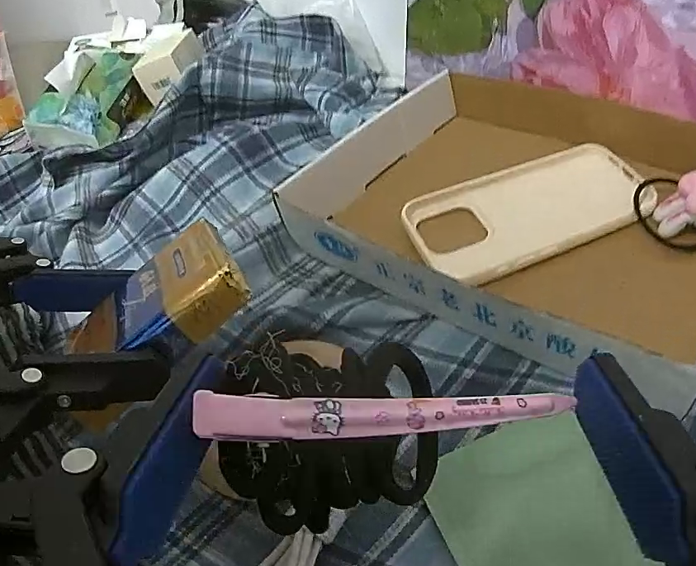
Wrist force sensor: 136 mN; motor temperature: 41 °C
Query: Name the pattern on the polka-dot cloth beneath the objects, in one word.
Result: Plaid
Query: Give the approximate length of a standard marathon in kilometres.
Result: About 42.2 km
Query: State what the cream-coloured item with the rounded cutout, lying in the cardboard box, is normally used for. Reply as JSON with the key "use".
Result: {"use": "protecting a phone"}
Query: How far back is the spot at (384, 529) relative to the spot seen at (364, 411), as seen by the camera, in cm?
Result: 7.7
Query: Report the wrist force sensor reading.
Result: 136 mN
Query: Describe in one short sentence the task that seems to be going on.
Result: A gripper is holding a pink pen above a cluttered cloth, probably to move it.
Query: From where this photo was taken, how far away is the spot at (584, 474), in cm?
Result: 16.6
